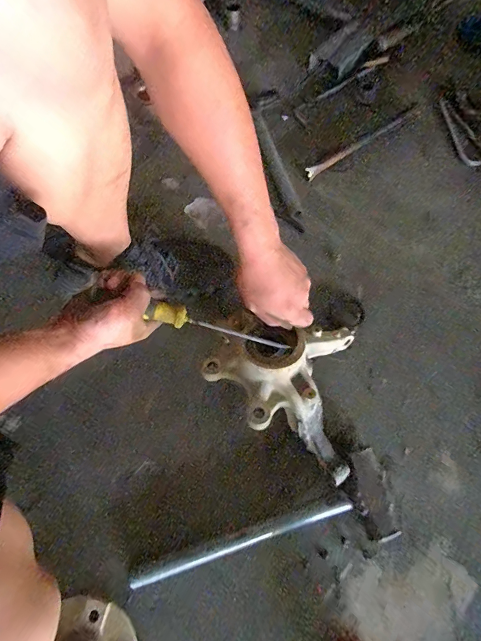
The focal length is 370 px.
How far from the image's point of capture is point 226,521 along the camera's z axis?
50.1cm

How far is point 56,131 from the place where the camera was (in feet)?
0.795

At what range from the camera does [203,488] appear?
20.66 inches

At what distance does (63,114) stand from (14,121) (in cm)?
2.9

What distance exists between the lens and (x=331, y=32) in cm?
90.7

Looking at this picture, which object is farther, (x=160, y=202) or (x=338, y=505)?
(x=160, y=202)

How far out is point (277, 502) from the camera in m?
0.509

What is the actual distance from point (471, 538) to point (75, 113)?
2.171 feet

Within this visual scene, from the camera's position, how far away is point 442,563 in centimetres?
49.4

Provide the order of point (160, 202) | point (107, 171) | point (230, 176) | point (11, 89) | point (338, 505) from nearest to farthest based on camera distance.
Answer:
1. point (11, 89)
2. point (107, 171)
3. point (230, 176)
4. point (338, 505)
5. point (160, 202)

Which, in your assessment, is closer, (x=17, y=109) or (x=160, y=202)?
(x=17, y=109)

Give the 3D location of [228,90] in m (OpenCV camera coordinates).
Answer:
(-0.011, -0.214, 0.345)

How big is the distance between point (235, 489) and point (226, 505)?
24 mm

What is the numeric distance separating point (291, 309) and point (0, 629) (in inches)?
14.78

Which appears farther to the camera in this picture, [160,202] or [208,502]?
[160,202]

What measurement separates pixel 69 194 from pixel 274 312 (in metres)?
0.250

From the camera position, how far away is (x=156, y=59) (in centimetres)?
33.4

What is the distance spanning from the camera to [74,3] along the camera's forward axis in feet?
0.605

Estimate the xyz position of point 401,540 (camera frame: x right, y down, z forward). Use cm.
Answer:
(21.5, 29.3, 49.6)

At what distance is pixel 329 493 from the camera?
498 mm

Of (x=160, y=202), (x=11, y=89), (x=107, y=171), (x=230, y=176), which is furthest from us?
(x=160, y=202)

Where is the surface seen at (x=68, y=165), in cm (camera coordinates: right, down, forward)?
(-12.8, -11.6, 27.7)

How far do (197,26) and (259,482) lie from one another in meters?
0.524
